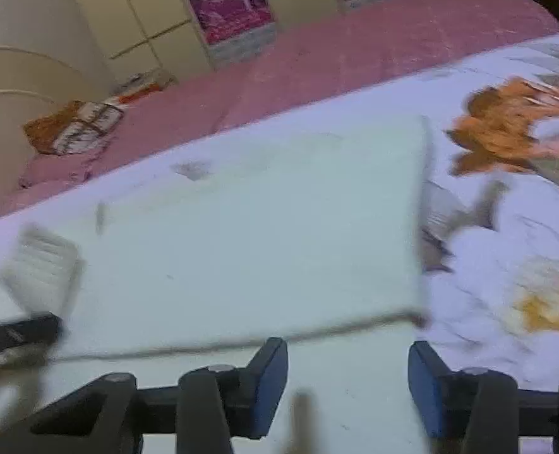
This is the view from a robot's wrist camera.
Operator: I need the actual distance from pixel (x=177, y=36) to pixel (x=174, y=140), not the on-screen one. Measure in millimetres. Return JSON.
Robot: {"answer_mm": 1282}
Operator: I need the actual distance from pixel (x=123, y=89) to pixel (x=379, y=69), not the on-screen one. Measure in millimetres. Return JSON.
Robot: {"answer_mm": 1814}
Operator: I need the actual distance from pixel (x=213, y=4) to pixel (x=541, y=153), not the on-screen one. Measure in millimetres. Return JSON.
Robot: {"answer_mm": 2413}
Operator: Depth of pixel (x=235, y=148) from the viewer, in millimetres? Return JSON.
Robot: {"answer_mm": 402}
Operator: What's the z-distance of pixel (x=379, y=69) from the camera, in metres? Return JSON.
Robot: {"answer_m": 1.136}
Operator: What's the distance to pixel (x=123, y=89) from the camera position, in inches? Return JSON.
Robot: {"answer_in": 98.4}
